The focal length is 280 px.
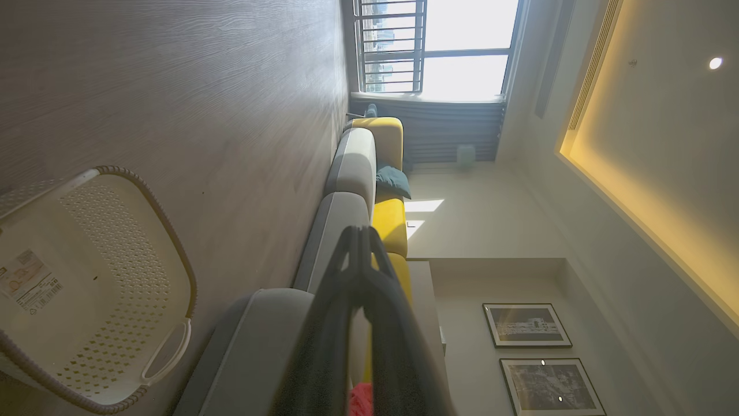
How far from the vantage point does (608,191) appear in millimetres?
2513

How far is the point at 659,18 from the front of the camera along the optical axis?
2.166 metres

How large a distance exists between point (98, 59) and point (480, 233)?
2916 mm

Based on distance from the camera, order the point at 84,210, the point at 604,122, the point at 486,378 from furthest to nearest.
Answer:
the point at 604,122 > the point at 486,378 > the point at 84,210

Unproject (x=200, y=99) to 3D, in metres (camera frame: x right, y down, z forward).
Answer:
(-0.447, -0.273, 0.751)

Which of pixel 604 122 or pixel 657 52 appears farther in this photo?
pixel 604 122

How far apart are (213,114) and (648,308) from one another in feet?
9.122

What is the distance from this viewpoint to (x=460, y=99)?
3.629 meters

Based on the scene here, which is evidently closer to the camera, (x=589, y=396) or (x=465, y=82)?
(x=589, y=396)

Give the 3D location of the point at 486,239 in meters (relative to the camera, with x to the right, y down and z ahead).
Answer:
(1.177, 0.384, 2.755)

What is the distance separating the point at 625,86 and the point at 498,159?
1.609 m

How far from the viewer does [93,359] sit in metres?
0.406

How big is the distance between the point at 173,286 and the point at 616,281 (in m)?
2.859

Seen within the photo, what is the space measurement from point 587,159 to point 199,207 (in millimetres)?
3508

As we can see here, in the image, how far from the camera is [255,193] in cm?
105.6

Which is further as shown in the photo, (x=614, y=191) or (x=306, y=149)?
(x=614, y=191)

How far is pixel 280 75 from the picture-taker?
4.330 feet

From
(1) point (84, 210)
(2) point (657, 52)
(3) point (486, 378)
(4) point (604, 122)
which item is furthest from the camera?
(4) point (604, 122)

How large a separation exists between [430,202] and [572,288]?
5.137 ft

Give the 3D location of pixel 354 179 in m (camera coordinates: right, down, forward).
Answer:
(-0.090, -0.149, 2.070)

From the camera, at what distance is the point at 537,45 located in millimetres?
3194

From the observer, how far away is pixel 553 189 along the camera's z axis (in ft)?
9.907

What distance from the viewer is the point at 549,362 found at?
78.95 inches
